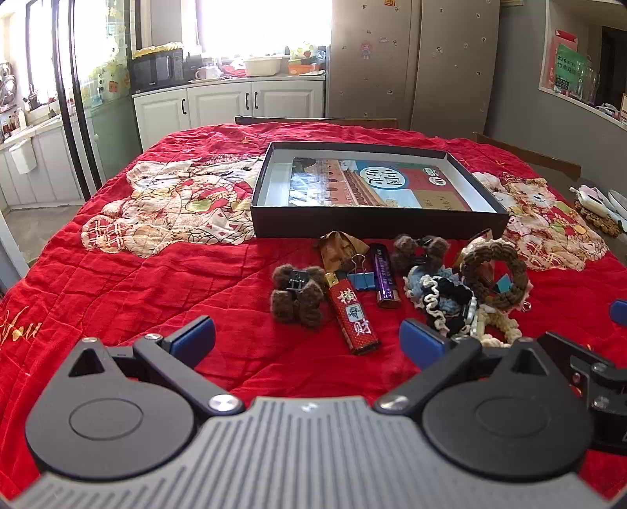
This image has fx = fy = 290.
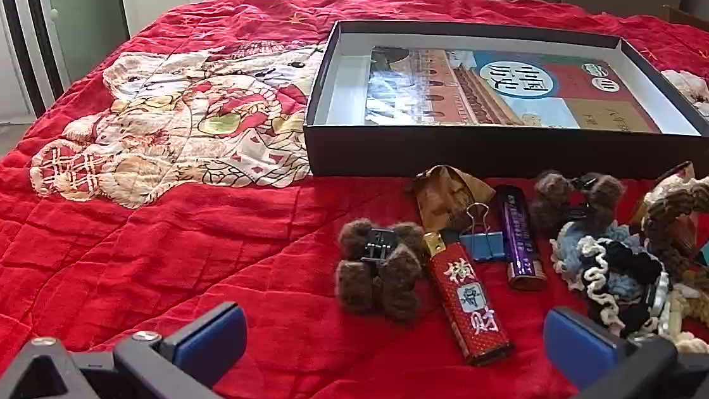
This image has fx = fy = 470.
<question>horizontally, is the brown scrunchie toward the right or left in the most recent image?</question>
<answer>right</answer>
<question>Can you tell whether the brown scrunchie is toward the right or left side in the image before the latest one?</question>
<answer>right</answer>
